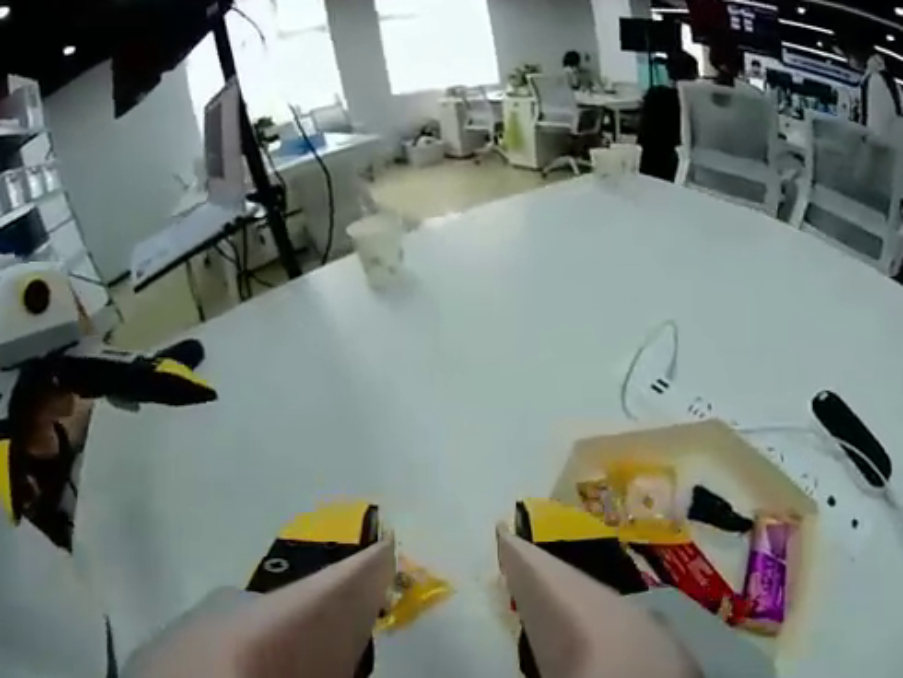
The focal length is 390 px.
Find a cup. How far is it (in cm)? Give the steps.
Pixel: (375, 233)
Endpoints: (360, 258), (400, 240)
Size in pixels = √((400 - 360)² + (258 - 240)²) = 44 px
True size ≈ 5.7 cm
Depth = focal length · true size / size in pixels = 390 · 5.7 / 44 = 50.5 cm
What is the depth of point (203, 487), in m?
0.278
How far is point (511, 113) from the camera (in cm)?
339.3
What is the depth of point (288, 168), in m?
1.720
